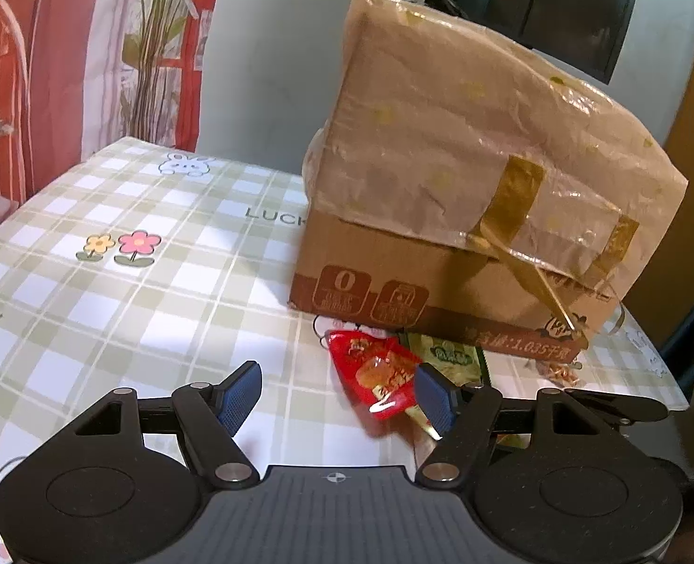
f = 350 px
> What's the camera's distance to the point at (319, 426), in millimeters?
~198 millimeters
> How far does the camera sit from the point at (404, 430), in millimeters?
~211 millimeters
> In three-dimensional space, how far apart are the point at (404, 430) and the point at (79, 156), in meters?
~0.54 meters
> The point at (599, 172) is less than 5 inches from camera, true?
No
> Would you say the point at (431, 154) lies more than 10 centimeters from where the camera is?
Yes
